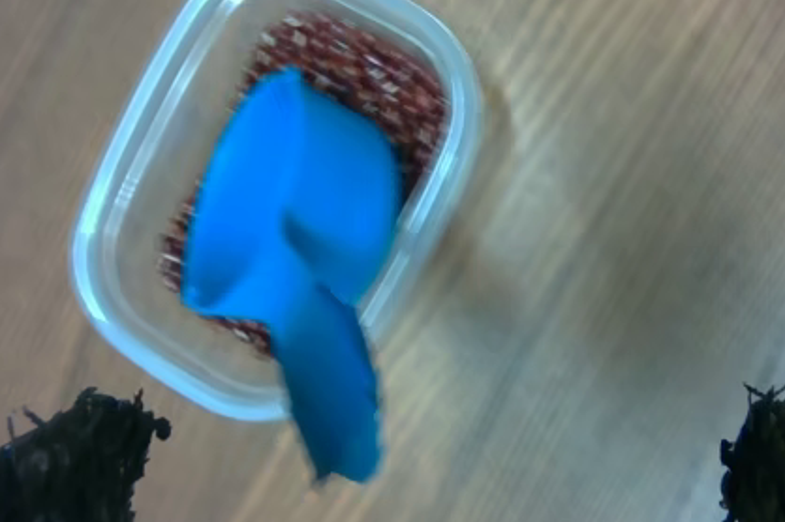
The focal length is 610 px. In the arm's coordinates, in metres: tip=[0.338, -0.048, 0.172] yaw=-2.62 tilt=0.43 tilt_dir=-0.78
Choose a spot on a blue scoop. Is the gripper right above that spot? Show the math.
Blue scoop: at (292, 211)
Where the gripper would land: (496, 279)
Error right in the image ≈ -0.059 m
Error up in the image ≈ 0.033 m
Image right, in the arm's axes = (cos(yaw), sin(yaw)) = (cos(-2.62), sin(-2.62)) = (-0.867, -0.498)
Image up, in the arm's axes = (-sin(yaw), cos(yaw)) = (0.498, -0.867)
Move = error right * image right + error up * image up = -0.059 * (-0.867, -0.498) + 0.033 * (0.498, -0.867) = (0.068, 0.001) m
Goal = tip + move = (0.338, -0.048) + (0.068, 0.001) = (0.406, -0.047) m
Distance to move = sqrt(0.068^2 + 0.001^2) = 0.068 m
Lined up (within 0.02 m)? 0.068 >= 0.02, so no
